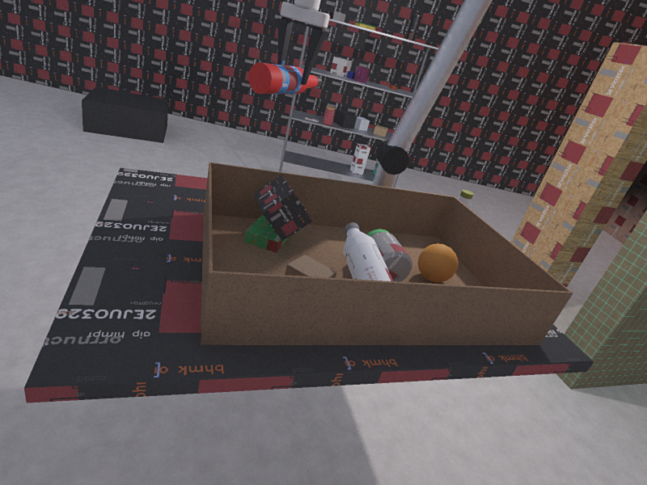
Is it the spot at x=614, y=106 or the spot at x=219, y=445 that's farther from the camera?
The spot at x=614, y=106
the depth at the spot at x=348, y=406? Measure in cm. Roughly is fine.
138cm
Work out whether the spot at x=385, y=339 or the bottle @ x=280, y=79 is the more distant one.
The bottle @ x=280, y=79
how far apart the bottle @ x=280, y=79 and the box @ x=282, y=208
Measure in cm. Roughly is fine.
30cm
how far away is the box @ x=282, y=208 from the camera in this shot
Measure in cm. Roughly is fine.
74cm
